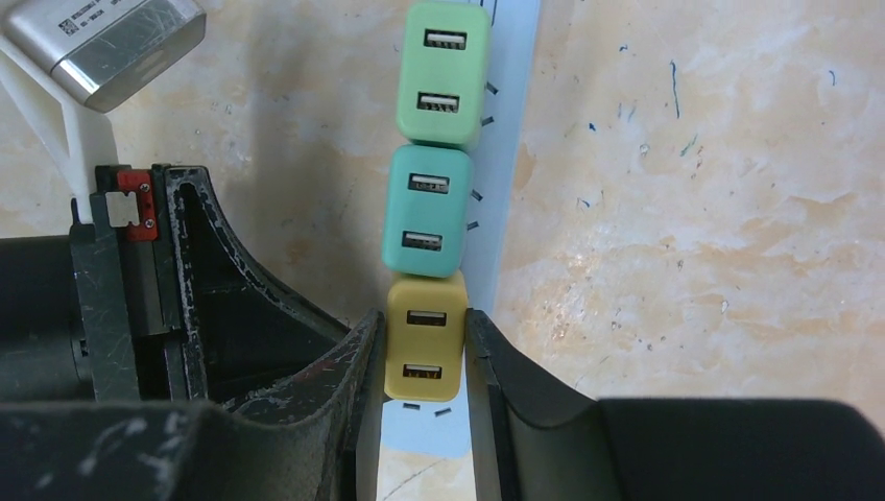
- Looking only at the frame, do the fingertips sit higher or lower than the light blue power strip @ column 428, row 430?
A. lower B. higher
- B
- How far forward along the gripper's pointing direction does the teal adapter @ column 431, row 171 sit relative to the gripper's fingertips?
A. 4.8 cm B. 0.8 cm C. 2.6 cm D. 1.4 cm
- C
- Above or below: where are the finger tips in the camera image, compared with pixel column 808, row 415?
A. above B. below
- A
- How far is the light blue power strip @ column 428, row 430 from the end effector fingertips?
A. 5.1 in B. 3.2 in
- B
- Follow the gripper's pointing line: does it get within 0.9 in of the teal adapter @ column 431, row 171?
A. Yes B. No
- B
